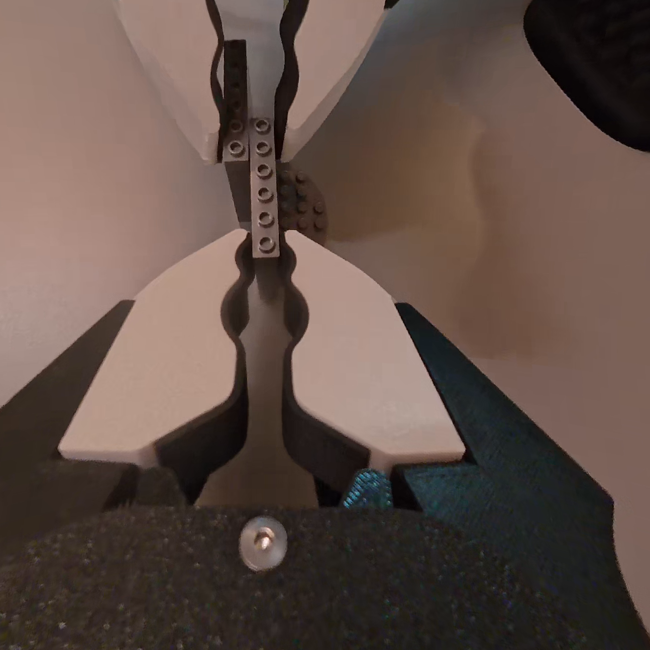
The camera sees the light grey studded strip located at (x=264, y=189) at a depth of 11.9 cm.
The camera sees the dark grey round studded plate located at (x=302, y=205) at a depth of 18.3 cm.
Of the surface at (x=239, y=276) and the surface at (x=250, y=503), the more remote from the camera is the surface at (x=250, y=503).
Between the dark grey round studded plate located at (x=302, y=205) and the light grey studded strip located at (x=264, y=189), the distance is 6.6 cm.
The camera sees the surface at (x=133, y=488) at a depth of 6.1 cm.
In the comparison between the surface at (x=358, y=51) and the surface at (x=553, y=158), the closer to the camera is the surface at (x=358, y=51).
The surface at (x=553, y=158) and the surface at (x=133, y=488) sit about 25.1 cm from each other.
